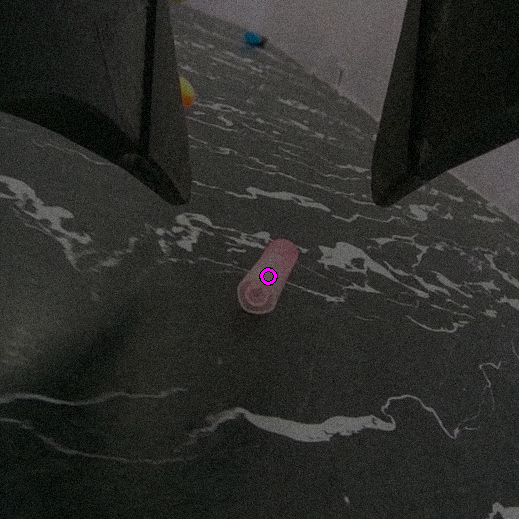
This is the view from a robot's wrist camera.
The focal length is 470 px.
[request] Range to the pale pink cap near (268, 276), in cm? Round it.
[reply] 16 cm.
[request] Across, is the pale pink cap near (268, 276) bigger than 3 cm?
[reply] No.
